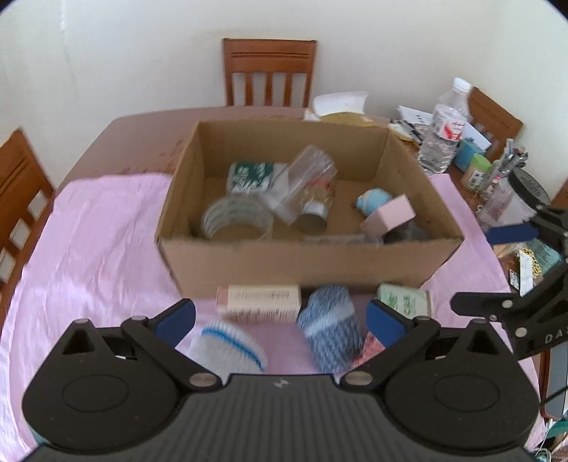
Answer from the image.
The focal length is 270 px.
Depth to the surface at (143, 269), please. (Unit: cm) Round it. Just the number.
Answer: 29
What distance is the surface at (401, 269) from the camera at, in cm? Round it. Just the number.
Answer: 25
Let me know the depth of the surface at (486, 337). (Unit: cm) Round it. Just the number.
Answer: 7
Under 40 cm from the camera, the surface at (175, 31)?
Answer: no
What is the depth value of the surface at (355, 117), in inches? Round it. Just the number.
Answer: 19
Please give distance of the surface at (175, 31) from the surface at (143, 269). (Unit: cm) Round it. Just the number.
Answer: 106
